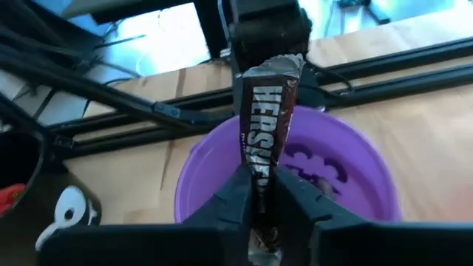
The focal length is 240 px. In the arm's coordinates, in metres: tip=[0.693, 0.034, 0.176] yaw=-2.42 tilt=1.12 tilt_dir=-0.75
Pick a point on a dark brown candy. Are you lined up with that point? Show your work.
Dark brown candy: pixel (267, 111)
Where the gripper would land, going straight down: (265, 174)
Gap right in the picture ≈ 0.007 m
Gap up in the picture ≈ 0.009 m
Picture right, in the arm's axes = (cos(yaw), sin(yaw)) = (cos(-2.42), sin(-2.42)) = (-0.751, -0.661)
Picture up, in the arm's axes = (-sin(yaw), cos(yaw)) = (0.661, -0.751)
Move = gap right × picture right + gap up × picture up = 0.007 × (-0.751, -0.661) + 0.009 × (0.661, -0.751) = (0.001, -0.011) m
New position = tip + move = (0.693, 0.034) + (0.001, -0.011) = (0.694, 0.023) m
Distance to move = √(0.001² + (-0.011)²) = 0.011 m
Lined up (within 0.02 m)? 0.011 < 0.02, so yes
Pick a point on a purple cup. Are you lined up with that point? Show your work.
Purple cup: pixel (215, 170)
Where the gripper would land, going straight down: (265, 174)
Gap right in the picture ≈ -0.050 m
Gap up in the picture ≈ 0.058 m
Picture right, in the arm's axes = (cos(yaw), sin(yaw)) = (cos(-2.42), sin(-2.42)) = (-0.751, -0.661)
Picture up, in the arm's axes = (-sin(yaw), cos(yaw)) = (0.661, -0.751)
Move = gap right × picture right + gap up × picture up = -0.050 × (-0.751, -0.661) + 0.058 × (0.661, -0.751) = (0.076, -0.011) m
New position = tip + move = (0.693, 0.034) + (0.076, -0.011) = (0.769, 0.023) m
Distance to move = √(0.076² + (-0.011)²) = 0.077 m
Lined up (within 0.02 m)? 0.077 ≥ 0.02, so no
